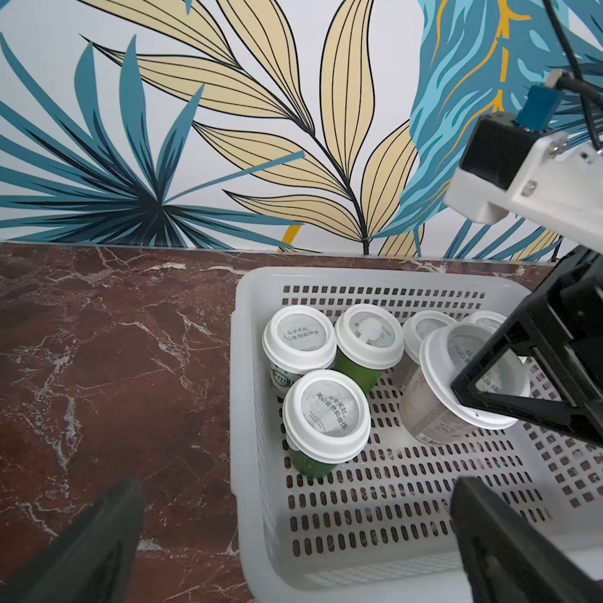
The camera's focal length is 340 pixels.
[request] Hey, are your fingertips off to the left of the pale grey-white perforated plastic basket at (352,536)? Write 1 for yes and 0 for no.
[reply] 1
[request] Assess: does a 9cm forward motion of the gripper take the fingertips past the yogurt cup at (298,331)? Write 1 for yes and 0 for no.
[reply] 0
